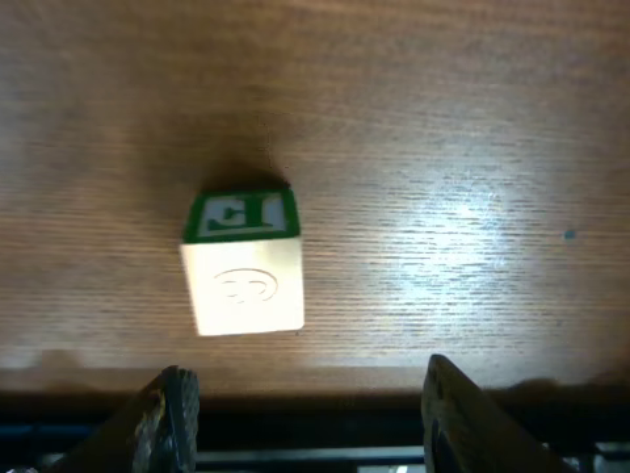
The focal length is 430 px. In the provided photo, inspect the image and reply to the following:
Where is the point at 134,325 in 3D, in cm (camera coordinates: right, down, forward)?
(-6.6, 3.3, 15.3)

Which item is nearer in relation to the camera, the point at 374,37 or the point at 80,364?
the point at 374,37

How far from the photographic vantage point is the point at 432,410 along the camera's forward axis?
3.49 inches

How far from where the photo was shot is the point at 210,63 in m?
0.111

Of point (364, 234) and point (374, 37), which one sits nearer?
point (374, 37)

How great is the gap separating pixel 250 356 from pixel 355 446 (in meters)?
0.059

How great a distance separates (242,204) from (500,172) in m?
0.082

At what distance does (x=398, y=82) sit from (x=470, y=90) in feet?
0.070

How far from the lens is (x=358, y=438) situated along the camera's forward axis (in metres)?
0.181

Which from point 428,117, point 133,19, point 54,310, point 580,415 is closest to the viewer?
point 133,19

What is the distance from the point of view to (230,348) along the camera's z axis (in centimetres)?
16.4

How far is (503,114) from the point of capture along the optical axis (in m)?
0.128

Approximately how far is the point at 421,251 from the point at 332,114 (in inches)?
2.29

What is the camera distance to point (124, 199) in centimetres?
12.8

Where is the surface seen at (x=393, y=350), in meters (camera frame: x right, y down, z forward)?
(0.031, 0.046, 0.173)

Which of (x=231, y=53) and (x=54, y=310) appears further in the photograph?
(x=54, y=310)

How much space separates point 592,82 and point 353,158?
0.071m

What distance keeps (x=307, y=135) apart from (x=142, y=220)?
58 mm

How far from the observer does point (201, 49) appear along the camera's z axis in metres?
0.109

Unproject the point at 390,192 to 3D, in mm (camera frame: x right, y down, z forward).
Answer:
(24, -14, 137)

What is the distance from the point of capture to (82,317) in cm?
14.9

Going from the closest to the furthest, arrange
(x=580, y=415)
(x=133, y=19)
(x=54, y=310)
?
1. (x=133, y=19)
2. (x=54, y=310)
3. (x=580, y=415)

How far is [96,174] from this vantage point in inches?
4.85
